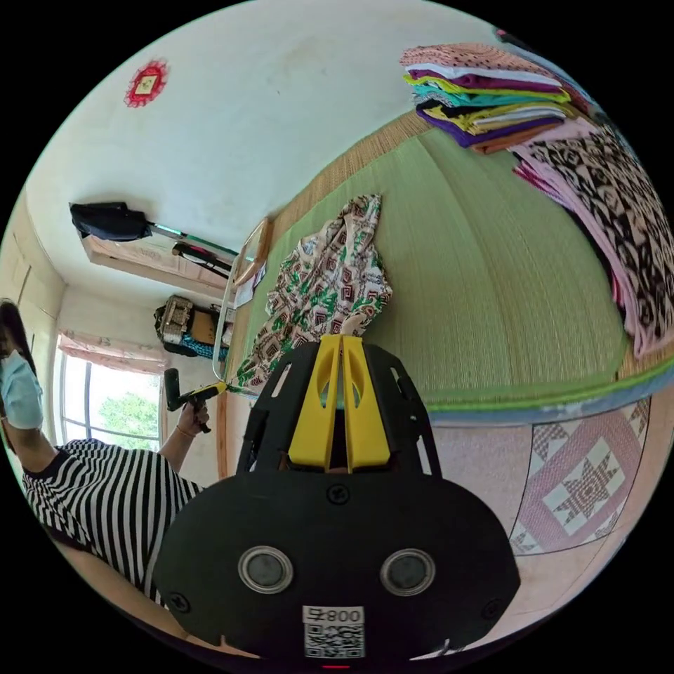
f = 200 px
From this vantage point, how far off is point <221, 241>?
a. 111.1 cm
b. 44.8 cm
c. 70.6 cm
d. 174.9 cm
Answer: a. 111.1 cm
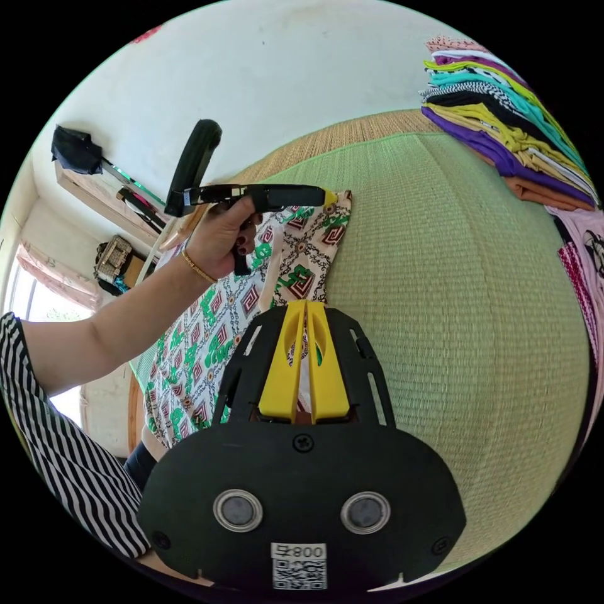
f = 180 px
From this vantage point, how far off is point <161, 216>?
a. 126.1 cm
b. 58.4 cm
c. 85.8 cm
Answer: c. 85.8 cm
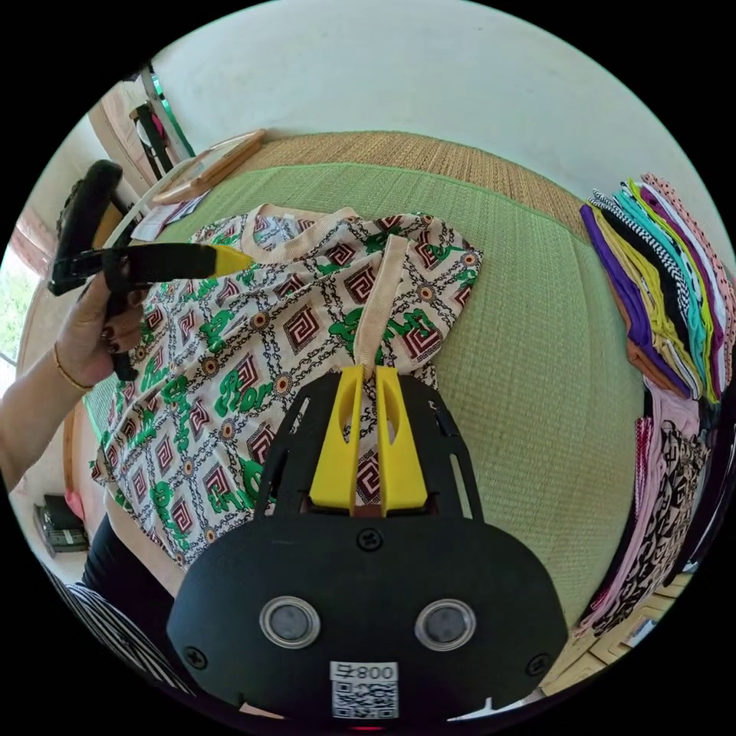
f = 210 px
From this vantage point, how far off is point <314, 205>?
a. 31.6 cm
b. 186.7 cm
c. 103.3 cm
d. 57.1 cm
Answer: a. 31.6 cm
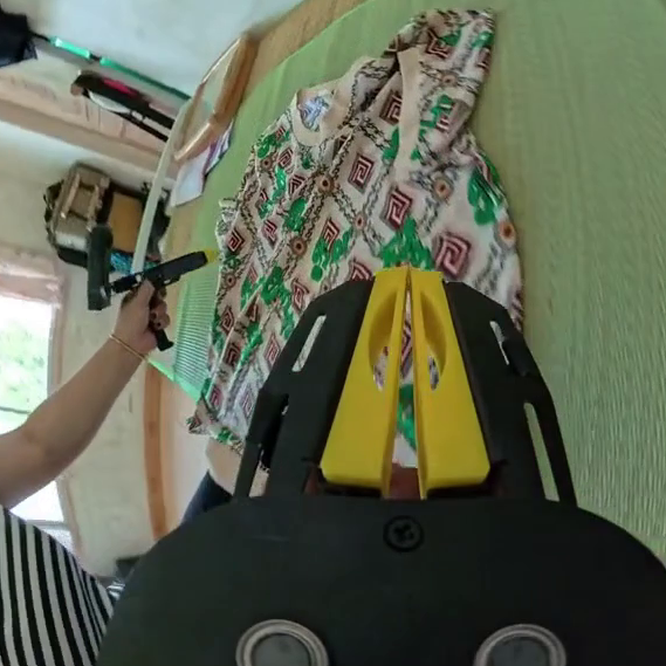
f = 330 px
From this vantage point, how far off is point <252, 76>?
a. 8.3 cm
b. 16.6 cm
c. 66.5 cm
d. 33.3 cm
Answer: c. 66.5 cm
